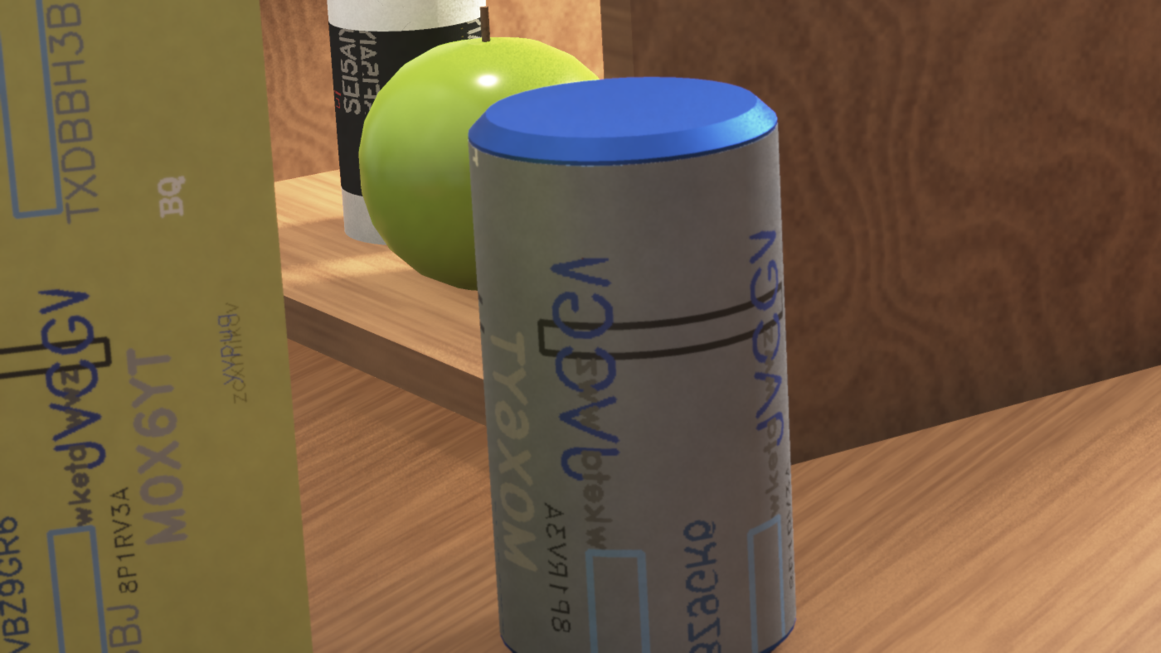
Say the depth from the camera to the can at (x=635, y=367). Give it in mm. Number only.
678
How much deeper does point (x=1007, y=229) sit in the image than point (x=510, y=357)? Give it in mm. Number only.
174
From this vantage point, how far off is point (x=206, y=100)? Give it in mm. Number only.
613
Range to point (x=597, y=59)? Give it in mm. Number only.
1176
